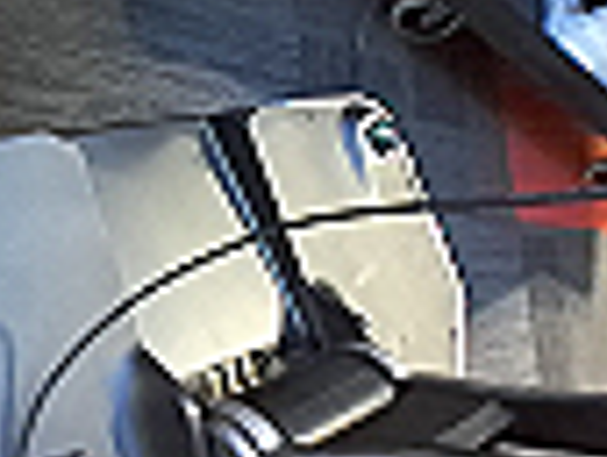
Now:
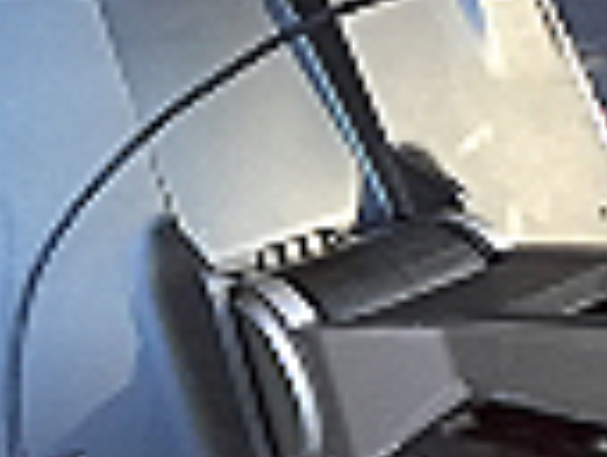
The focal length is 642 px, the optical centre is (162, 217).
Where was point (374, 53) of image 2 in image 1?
[293, 202]
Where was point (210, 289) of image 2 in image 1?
[188, 413]
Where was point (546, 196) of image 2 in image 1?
[412, 321]
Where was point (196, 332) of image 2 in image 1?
[173, 452]
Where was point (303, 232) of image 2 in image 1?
[239, 353]
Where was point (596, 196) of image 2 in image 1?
[445, 322]
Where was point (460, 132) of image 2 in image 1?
[354, 268]
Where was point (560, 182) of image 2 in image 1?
[423, 311]
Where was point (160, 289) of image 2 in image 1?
[140, 412]
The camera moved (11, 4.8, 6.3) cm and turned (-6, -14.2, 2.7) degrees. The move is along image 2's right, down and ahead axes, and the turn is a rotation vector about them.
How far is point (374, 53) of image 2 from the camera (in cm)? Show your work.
In image 1: (293, 202)
Lens distortion: small
With the camera's turn undone = (293, 202) rotated by (6, 14.2, -2.7) degrees = (471, 119)
Shift in x = 471 - 374 = 97 px
Pixels from centre = 471 - 162 = 309 px
Depth = (focal length · move right - pixels from centre · move ahead) / shift = (642 · 11 - 309 · 6.3) / 97 = (7062 - 1946.7) / 97 = 5115.3 / 97 = 52.7 cm
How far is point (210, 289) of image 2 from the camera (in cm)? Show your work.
In image 1: (188, 413)
Lens distortion: small
With the camera's turn undone = (188, 413) rotated by (6, 14.2, -2.7) degrees = (358, 343)
Shift in x = 358 - 210 = 148 px
Pixels from centre = 358 - 162 = 196 px
Depth = (focal length · move right - pixels from centre · move ahead) / shift = (642 · 11 - 196 · 6.3) / 148 = (7062 - 1234.8) / 148 = 5827.2 / 148 = 39.4 cm
